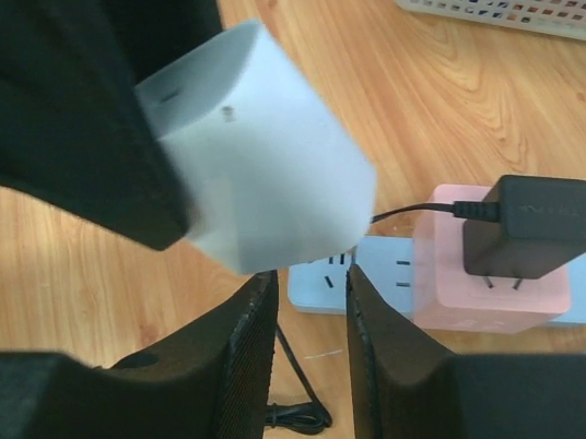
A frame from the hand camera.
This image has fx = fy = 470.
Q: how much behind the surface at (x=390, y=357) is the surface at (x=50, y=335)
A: 217mm
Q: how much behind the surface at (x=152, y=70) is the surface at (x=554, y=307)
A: 96mm
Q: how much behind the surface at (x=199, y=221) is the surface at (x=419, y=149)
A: 230mm
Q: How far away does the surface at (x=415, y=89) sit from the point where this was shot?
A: 340mm
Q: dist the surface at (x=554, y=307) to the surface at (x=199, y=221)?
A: 169mm
